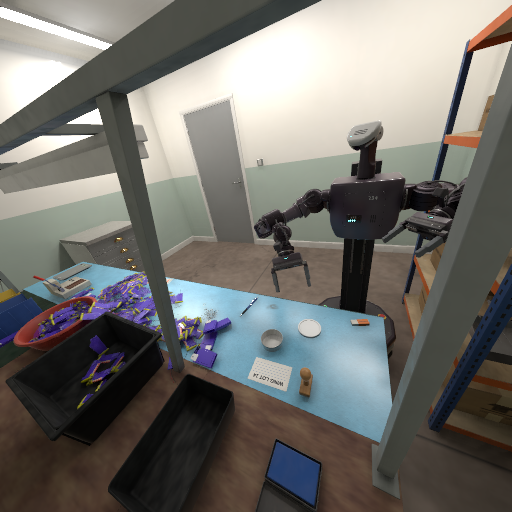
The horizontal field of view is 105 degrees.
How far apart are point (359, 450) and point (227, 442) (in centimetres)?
31.2

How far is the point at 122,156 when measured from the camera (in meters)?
0.284

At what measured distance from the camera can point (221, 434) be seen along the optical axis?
481mm

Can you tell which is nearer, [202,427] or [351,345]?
[202,427]

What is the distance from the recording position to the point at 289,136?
2352 millimetres

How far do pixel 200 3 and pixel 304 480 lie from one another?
733 mm

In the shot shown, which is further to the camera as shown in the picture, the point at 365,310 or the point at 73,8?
the point at 73,8

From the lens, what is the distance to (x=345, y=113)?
2032mm

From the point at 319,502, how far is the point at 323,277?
1.989 metres

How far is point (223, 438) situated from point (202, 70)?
11.132 ft

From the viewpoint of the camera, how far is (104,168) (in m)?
0.503

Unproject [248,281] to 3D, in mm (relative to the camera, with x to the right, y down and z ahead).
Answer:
(-93, 315, 2416)

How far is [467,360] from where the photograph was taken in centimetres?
74.6

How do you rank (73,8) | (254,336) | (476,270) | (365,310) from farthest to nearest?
(73,8) > (365,310) > (254,336) > (476,270)

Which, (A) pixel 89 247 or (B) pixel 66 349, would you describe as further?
(A) pixel 89 247

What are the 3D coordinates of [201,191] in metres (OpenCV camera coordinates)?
(-0.917, -1.085, 3.291)

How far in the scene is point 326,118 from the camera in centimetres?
211.9

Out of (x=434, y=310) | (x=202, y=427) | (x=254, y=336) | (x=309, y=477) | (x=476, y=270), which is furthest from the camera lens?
(x=254, y=336)

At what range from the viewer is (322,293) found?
6.633 feet

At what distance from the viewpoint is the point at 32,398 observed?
53.7 cm

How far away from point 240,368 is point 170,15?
0.763 m

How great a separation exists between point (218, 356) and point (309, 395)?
331 millimetres

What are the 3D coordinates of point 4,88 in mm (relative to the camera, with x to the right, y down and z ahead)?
(-2268, -1511, 1765)
